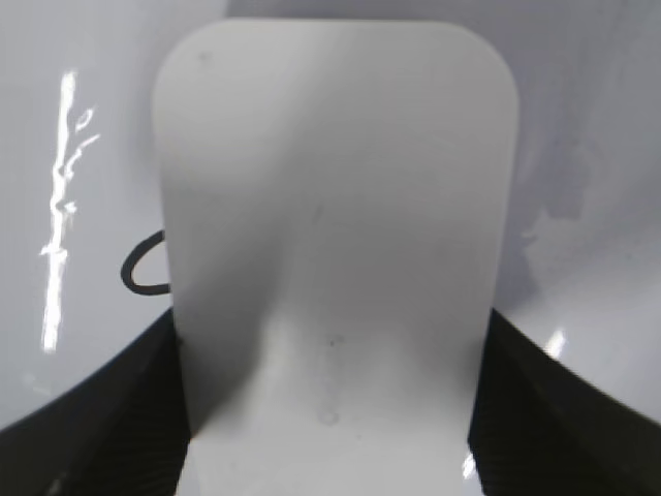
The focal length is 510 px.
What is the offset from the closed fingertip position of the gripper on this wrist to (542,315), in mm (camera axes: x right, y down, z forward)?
(59, -2, 20)

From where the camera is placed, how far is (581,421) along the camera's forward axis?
0.240 ft

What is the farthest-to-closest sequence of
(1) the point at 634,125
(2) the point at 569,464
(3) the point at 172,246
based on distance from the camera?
(1) the point at 634,125
(3) the point at 172,246
(2) the point at 569,464

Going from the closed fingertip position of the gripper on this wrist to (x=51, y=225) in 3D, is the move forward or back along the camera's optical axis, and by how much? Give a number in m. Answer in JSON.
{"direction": "forward", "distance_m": 0.028}

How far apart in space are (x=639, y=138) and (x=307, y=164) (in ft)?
0.266

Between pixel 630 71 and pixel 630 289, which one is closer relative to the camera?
pixel 630 71

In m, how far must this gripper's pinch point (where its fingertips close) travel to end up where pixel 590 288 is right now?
0.071

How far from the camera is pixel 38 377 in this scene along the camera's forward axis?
181 mm

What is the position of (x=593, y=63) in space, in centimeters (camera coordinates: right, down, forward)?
(5.6, -3.6, 11.1)

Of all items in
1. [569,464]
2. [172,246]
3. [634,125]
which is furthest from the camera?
[634,125]

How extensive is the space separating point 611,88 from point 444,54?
0.055 m

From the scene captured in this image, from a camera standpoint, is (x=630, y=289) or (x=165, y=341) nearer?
(x=165, y=341)

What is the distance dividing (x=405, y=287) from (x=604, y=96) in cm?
6.5

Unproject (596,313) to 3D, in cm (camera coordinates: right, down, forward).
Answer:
(7.1, 2.3, 13.8)

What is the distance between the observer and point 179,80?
8.1 centimetres

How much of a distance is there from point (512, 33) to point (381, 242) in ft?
0.190

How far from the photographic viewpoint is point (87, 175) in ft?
0.459

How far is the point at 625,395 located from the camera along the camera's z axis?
0.149 metres

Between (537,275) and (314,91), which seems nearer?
(314,91)

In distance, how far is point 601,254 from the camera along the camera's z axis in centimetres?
13.0

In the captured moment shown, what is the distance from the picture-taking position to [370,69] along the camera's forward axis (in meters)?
0.079

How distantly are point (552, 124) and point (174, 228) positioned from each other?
0.284 ft

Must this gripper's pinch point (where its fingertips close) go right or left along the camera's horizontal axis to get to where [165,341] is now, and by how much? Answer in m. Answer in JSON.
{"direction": "left", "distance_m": 0.030}

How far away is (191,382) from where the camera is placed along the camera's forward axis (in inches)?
4.06

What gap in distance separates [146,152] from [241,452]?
0.259 feet

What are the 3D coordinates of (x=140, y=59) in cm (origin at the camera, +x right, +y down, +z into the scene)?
(-4.6, -4.1, 12.4)

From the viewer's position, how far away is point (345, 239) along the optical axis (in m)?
0.088
